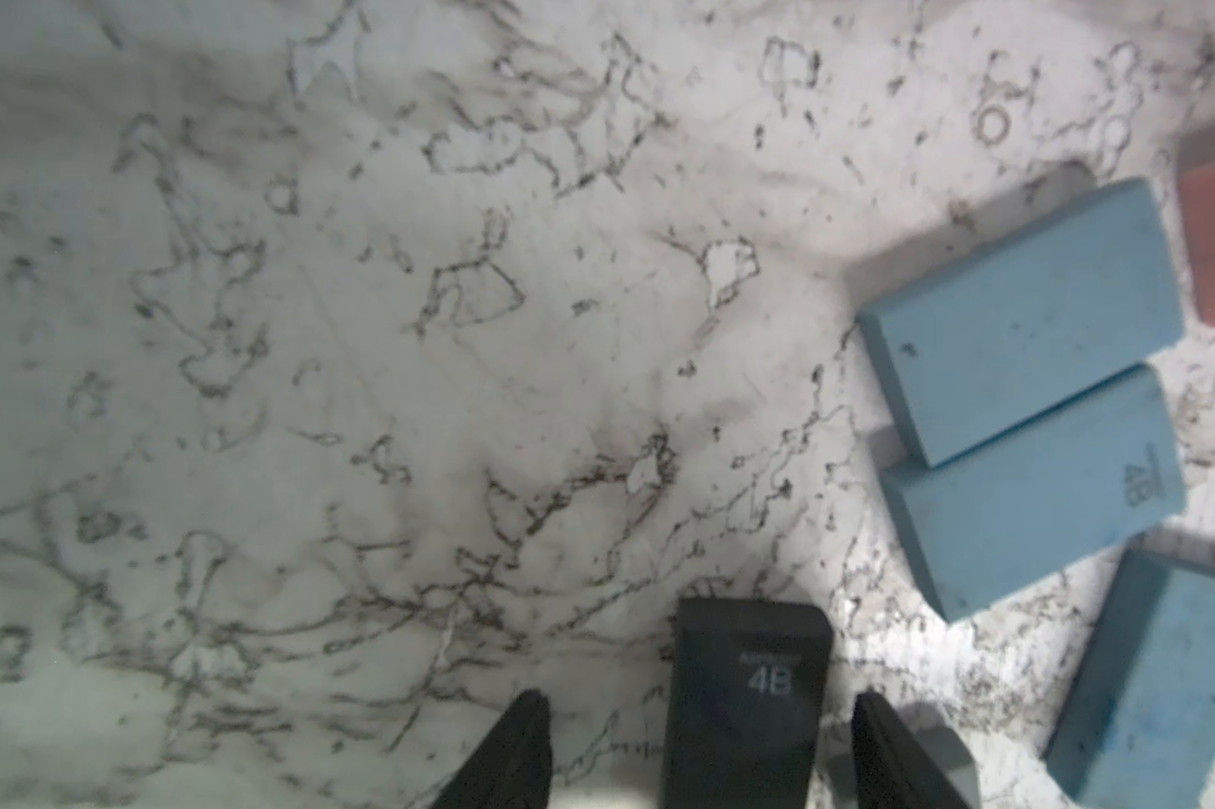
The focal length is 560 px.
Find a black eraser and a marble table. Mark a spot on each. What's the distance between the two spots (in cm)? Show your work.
Black eraser: at (742, 760), depth ≈ 8.8 cm
Marble table: at (307, 326), depth ≈ 7.9 cm
Offset in the image plane ≈ 8.8 cm
Depth offset = 8.8 - 7.9 = 0.9 cm
Total distance = √(offset in the image plane² + depth offset²) = √(8.8² + 0.9²) = 8.8 cm
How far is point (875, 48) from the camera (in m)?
0.079
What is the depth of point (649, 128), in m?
0.078
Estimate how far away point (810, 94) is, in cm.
8.0
